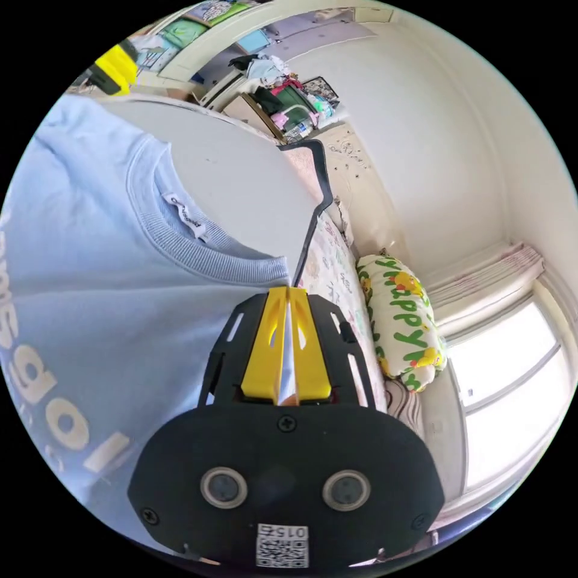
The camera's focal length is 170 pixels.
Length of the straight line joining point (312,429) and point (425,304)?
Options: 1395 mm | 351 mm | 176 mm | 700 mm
1395 mm
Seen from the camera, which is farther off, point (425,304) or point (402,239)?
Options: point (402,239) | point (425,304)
point (402,239)
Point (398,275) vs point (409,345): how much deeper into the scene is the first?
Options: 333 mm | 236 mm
333 mm
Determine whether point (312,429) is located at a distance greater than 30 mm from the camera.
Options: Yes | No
Yes
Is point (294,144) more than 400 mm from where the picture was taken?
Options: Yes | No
Yes
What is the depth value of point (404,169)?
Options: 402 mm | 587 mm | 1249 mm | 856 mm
1249 mm
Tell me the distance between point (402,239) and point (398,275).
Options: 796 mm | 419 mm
796 mm
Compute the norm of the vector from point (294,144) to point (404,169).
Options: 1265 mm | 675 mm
1265 mm
